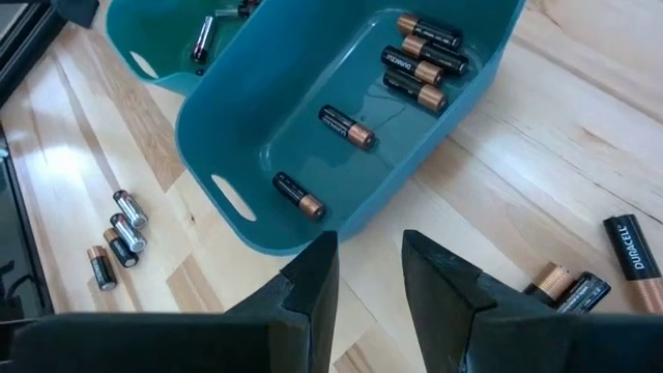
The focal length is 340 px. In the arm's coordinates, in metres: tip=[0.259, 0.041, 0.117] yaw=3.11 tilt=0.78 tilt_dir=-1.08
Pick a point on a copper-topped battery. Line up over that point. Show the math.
Copper-topped battery: pixel (553, 280)
Where the gripper would land: (437, 271)
Gap right in the image ≈ 0.062 m
Gap up in the image ≈ -0.007 m
Image right, in the arm's axes = (cos(yaw), sin(yaw)) = (cos(3.11), sin(3.11)) = (-1.000, 0.032)
Image up, in the arm's axes = (-sin(yaw), cos(yaw)) = (-0.032, -1.000)
Move = gap right × image right + gap up × image up = 0.062 × (-1.000, 0.032) + (-0.007) × (-0.032, -1.000) = (-0.062, 0.009) m
Target = tip + move = (0.259, 0.041) + (-0.062, 0.009) = (0.197, 0.050) m
Length of the move = √((-0.062)² + 0.009²) = 0.063 m
Lined up before the move (within 0.02 m)? 0.063 ≥ 0.02, so no
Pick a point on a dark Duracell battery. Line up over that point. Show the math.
Dark Duracell battery: pixel (418, 47)
Where the gripper would land: (437, 271)
Gap right in the image ≈ 0.004 m
Gap up in the image ≈ 0.155 m
Image right, in the arm's axes = (cos(yaw), sin(yaw)) = (cos(3.11), sin(3.11)) = (-1.000, 0.032)
Image up, in the arm's axes = (-sin(yaw), cos(yaw)) = (-0.032, -1.000)
Move = gap right × image right + gap up × image up = 0.004 × (-1.000, 0.032) + 0.155 × (-0.032, -1.000) = (-0.009, -0.155) m
Target = tip + move = (0.259, 0.041) + (-0.009, -0.155) = (0.250, -0.114) m
Length of the move = √((-0.009)² + (-0.155)²) = 0.155 m
Lined up before the move (within 0.02 m)? 0.155 ≥ 0.02, so no
